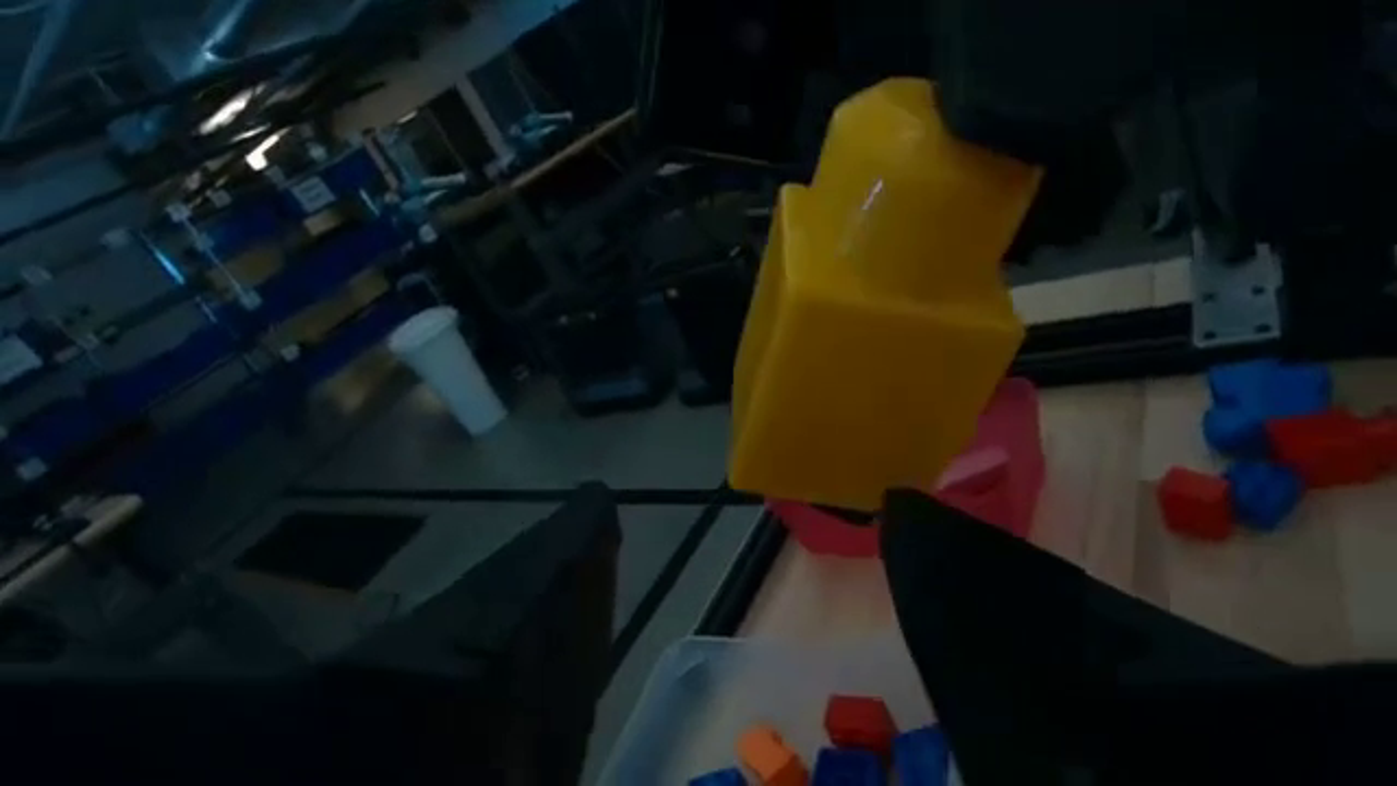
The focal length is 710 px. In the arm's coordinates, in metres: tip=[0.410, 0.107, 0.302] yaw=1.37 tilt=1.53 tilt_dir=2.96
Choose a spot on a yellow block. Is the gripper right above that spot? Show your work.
Yellow block: pixel (876, 306)
Going straight down, the gripper lands at: (769, 522)
Error right in the picture ≈ 0.025 m
Error up in the picture ≈ -0.010 m, ignoring height (the point only appears above the landing spot because of the viewpoint)
Picture right, in the arm's axes = (cos(yaw), sin(yaw)) = (cos(1.37), sin(1.37)) = (0.199, 0.980)
Picture up, in the arm's axes = (-sin(yaw), cos(yaw)) = (-0.980, 0.199)
Move = error right × picture right + error up × picture up = 0.025 × (0.199, 0.980) + (-0.010) × (-0.980, 0.199) = (0.015, 0.023) m
Target = tip + move = (0.410, 0.107) + (0.015, 0.023) = (0.425, 0.130) m
Distance to move = √(0.015² + 0.023²) = 0.027 m
Lined up (within 0.02 m)? 0.027 ≥ 0.02, so no
